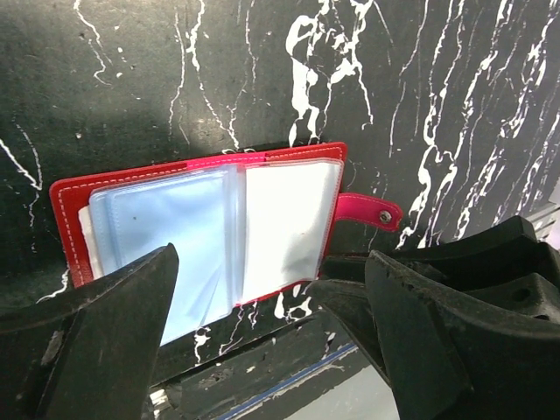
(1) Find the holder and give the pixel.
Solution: (202, 227)
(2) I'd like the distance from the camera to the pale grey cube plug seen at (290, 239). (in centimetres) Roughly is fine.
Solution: can't see any pale grey cube plug
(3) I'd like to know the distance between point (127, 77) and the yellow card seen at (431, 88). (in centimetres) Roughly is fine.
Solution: not in frame
